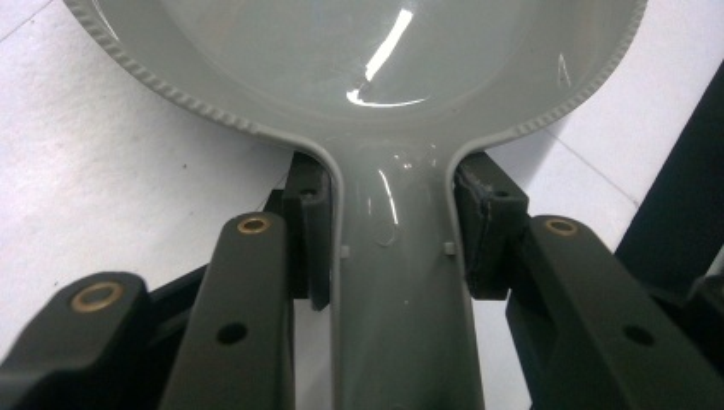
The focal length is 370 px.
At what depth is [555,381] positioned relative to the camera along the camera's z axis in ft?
0.203

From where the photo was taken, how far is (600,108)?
14.1cm

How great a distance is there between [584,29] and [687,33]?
0.255 feet

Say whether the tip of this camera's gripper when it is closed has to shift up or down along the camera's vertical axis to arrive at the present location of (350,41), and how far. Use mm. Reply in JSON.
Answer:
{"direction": "up", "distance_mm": 48}

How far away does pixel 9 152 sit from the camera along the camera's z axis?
0.348ft

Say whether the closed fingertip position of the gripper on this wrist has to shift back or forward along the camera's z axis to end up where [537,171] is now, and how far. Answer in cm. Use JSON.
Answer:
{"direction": "forward", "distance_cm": 2.3}

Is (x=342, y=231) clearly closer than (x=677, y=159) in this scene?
Yes

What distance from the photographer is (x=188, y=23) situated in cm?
11.1

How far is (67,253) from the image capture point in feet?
0.338

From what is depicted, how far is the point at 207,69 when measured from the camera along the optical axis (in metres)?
0.107

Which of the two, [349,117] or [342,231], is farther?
[349,117]

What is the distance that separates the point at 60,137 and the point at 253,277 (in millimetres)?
91

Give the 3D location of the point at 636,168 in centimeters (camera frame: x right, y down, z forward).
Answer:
(10.3, -1.4, 13.8)

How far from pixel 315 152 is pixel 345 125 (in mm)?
22

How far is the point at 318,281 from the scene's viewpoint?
3.29 inches

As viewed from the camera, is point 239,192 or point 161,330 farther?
point 239,192

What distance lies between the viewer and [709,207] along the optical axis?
138mm

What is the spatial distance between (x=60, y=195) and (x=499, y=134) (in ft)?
0.408

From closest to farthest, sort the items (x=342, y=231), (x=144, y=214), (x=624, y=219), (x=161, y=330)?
1. (x=161, y=330)
2. (x=342, y=231)
3. (x=144, y=214)
4. (x=624, y=219)

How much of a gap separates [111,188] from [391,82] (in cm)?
9.1

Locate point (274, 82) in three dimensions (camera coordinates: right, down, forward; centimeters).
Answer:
(-2.7, -3.7, 11.2)

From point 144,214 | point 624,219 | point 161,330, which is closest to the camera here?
point 161,330

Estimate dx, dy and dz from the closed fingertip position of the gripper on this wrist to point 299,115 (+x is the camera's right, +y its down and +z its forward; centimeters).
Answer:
(-2.3, -2.2, 0.2)

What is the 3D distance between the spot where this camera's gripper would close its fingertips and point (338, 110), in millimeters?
28

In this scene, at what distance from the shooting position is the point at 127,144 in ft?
0.366

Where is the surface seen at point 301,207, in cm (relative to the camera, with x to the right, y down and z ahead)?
(-1.3, 0.0, 7.7)

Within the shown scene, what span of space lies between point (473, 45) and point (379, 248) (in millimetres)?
83
